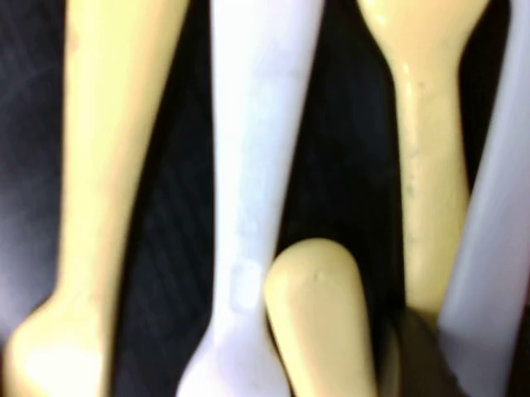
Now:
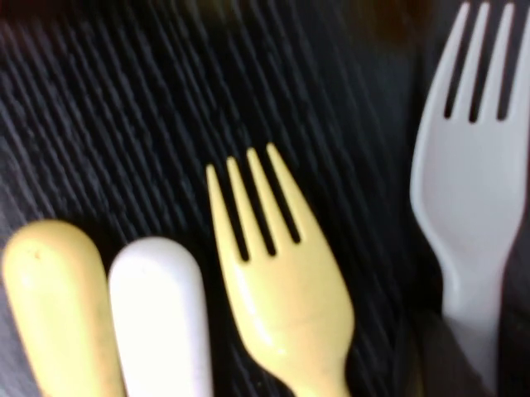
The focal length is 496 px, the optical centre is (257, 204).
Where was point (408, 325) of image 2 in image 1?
on the gripper
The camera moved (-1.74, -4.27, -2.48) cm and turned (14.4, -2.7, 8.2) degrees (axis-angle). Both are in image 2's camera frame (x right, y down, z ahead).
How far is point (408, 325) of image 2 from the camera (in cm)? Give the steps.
Same point in image 1: it moves with the camera, so can't triangulate
Estimated depth ≈ 11.1 cm
